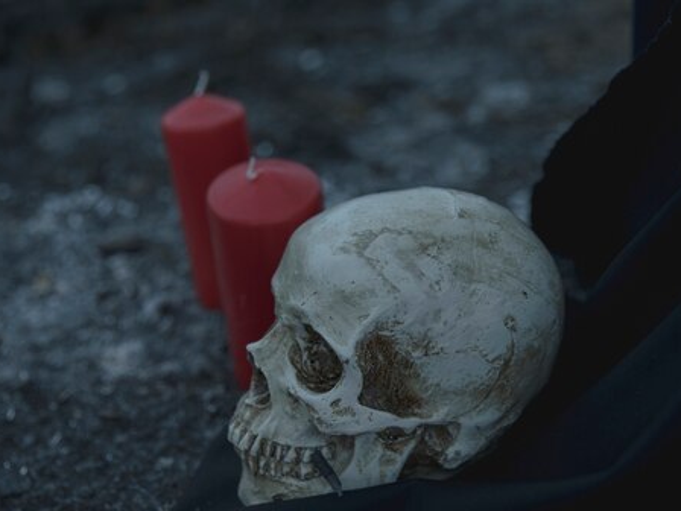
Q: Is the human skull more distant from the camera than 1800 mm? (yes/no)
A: No
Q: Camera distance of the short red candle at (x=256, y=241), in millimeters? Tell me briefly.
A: That's 863 mm.
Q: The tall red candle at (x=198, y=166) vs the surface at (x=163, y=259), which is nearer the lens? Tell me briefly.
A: The nearer one is the tall red candle at (x=198, y=166).
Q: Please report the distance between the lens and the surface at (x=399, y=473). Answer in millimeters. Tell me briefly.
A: The depth is 782 mm.
